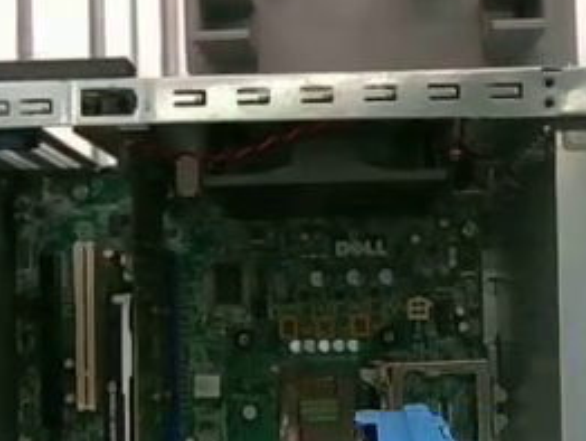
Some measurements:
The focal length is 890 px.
> Which is at less depth: pixel (278, 21) or pixel (124, 144)? Reply in plain English.
Between pixel (124, 144) and pixel (278, 21), the nearer to the camera turns out to be pixel (124, 144).
> Find the distance between pixel (70, 247) and pixel (551, 86). Round it. Reply in plain English.
Pixel (551, 86) lies at a distance from pixel (70, 247) of about 27 centimetres.
> Locate the motherboard and estimate the distance from the camera (centimetres).
(285, 374), 46 centimetres
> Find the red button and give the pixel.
I don't see any red button in this image.
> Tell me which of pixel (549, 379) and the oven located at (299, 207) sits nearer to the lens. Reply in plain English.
I don't see any oven in this image.
